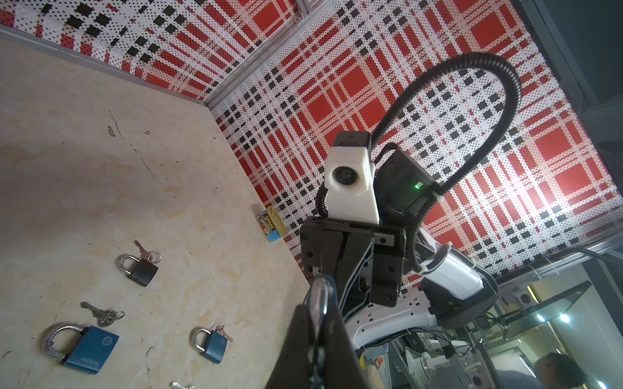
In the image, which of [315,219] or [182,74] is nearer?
[315,219]

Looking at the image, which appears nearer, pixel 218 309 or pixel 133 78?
pixel 218 309

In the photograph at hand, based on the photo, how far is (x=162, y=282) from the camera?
364mm

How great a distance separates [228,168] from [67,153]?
0.38 m

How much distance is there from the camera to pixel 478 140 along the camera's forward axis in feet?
2.21

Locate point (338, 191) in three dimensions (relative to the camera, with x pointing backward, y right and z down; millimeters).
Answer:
(-184, 19, -1)

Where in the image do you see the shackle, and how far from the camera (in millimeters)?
(320, 298), 86 millimeters

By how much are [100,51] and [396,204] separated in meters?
0.70

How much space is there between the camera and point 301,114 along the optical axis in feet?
2.55

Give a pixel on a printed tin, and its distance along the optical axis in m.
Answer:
(271, 224), 0.684 m

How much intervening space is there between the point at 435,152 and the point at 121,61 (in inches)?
35.18

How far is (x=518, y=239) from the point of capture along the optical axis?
0.69m

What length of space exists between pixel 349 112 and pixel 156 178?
57.5cm

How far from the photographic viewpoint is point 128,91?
50.3 centimetres

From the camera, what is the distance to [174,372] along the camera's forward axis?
31.9cm

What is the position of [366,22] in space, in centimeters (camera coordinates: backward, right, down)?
(-69.5, 16.0, -50.5)

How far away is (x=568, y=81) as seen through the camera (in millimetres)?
602

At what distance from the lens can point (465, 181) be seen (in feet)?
2.28

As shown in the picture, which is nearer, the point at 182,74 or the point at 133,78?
the point at 133,78
